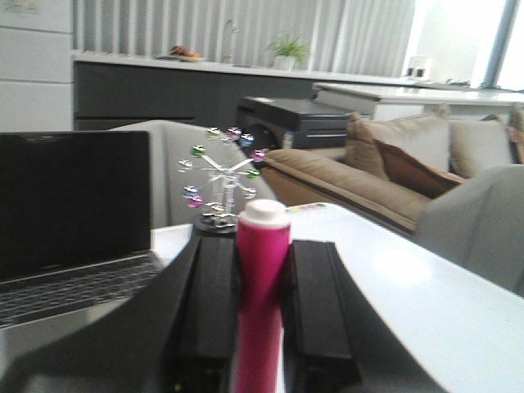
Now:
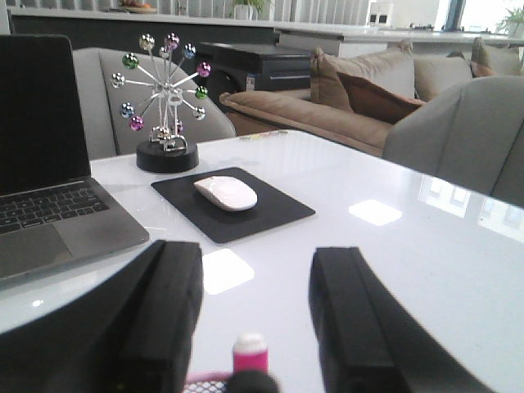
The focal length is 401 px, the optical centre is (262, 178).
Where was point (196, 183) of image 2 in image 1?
hidden
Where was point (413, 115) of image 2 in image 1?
[447, 196]
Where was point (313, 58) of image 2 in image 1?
[349, 122]
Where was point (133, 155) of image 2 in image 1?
[187, 227]
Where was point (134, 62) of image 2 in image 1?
[200, 152]
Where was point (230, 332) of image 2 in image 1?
out of view
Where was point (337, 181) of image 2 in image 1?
[372, 266]
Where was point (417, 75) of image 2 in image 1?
[452, 139]
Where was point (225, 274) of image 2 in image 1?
hidden
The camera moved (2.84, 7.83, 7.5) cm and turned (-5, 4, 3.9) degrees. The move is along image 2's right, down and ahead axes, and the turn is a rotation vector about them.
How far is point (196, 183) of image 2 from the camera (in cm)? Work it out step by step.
Match in image 1: hidden, so can't triangulate
Depth ≈ 58.2 cm
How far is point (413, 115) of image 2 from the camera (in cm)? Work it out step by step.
Match in image 1: (447, 196)
Lens distortion: small
Without the rotation = (447, 196) rotated by (5, -4, -3.9) degrees = (414, 150)
Shift in y = 150 - 115 = 35 px
Pixels from centre = 150 - 178 = -28 px
Depth = (focal length · move down - pixels from centre · move ahead) / shift = (401 · 7.83 - (-28) · 7.5) / 35 = (3139.83 - (-210)) / 35 = 3349.83 / 35 = 95.7 cm
